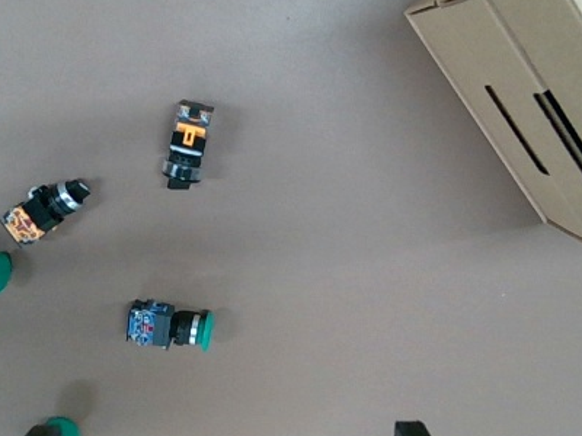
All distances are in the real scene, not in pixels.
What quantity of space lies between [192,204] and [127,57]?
0.141m

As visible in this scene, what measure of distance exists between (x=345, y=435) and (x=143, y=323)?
9.86 inches

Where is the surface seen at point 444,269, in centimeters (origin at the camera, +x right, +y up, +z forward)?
(14.9, -5.1, 55.6)

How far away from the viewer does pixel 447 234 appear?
1.793 feet

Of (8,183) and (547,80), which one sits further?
(8,183)

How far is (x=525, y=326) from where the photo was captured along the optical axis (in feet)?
1.899

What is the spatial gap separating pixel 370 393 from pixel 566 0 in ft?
1.423

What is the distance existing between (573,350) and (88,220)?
50.6cm

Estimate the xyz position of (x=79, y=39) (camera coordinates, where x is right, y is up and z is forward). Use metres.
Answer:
(-0.181, 0.152, 0.475)

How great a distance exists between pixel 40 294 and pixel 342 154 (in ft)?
1.044

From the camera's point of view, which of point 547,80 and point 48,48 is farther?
point 48,48

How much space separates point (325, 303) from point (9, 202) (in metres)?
0.313

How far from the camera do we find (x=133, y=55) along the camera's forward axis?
0.482 m

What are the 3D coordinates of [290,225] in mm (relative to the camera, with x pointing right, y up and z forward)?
(-1, -8, 533)

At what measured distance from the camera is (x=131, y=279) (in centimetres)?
53.5

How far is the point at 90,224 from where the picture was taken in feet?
1.698

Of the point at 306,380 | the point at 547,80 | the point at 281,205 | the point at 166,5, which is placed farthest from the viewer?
the point at 306,380

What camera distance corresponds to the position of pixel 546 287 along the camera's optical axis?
0.569 metres

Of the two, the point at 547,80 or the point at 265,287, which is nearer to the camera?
the point at 547,80

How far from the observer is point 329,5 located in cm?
48.3

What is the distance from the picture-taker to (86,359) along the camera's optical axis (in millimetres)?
554

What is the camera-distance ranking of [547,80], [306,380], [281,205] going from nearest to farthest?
1. [547,80]
2. [281,205]
3. [306,380]

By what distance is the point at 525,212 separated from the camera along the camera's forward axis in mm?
546
